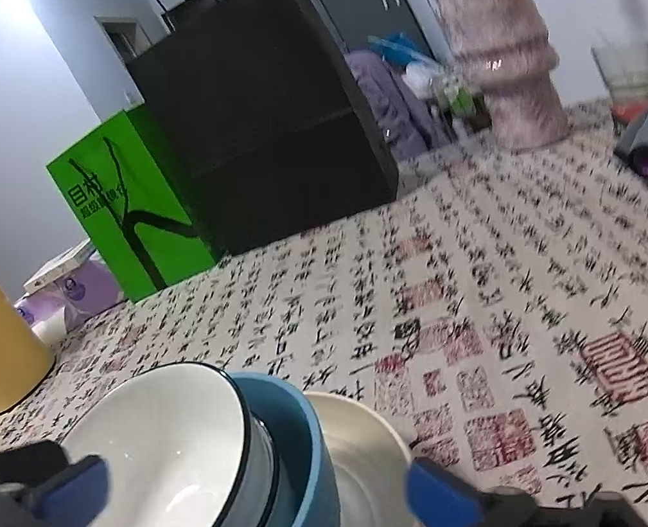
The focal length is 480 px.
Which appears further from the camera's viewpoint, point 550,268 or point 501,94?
point 501,94

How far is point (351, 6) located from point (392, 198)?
2.815 m

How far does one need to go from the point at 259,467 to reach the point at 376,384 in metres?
0.187

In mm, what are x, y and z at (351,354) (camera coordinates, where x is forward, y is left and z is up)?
(374, -22, -71)

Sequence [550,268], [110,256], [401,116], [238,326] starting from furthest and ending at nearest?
[401,116], [110,256], [238,326], [550,268]

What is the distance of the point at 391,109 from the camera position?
4.148ft

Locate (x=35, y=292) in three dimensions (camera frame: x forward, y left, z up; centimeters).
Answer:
(77.4, 53.3, -3.6)

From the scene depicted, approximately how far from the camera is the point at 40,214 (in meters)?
3.016

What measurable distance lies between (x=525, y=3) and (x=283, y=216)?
455mm

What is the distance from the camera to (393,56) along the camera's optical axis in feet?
8.605

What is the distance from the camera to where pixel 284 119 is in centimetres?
60.6

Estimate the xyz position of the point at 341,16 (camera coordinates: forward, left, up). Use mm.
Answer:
(2933, -165, 1683)

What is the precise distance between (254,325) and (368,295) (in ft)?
0.421

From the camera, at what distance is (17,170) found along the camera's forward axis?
287.1cm

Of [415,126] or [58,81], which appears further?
[58,81]

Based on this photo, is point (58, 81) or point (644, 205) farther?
point (58, 81)

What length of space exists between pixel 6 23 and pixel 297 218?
316.1 cm

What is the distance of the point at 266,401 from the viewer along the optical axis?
201 mm

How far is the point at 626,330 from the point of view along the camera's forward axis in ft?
0.867

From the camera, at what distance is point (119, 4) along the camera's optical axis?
3774 mm

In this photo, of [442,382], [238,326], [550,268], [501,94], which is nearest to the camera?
[442,382]

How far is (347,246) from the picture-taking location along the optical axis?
568mm

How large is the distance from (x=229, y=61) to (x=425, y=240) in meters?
0.340
